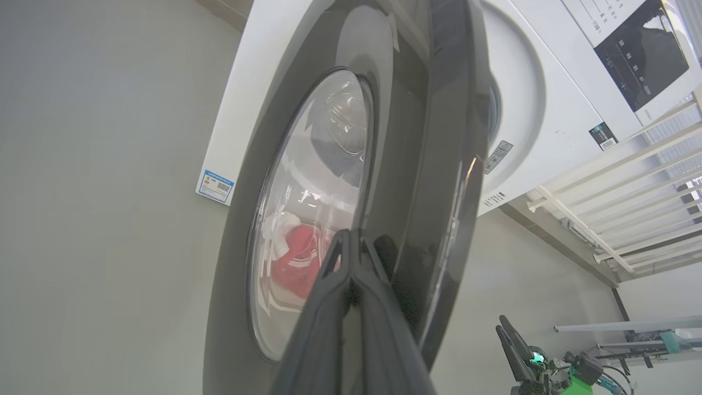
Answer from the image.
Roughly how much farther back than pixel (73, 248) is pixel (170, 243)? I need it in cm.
12.0 cm.
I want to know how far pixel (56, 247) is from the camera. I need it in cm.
50.1 cm.
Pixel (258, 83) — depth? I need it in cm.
40.1 cm.
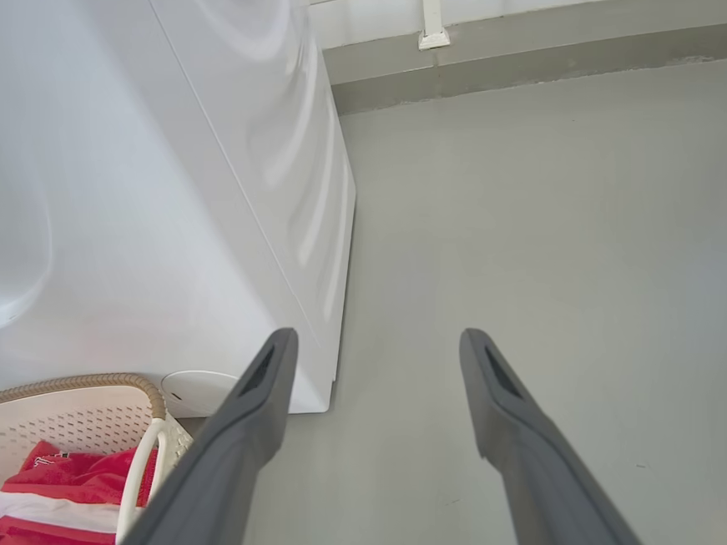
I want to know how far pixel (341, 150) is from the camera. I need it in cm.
64.0 cm.
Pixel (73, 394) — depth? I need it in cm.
39.9 cm.
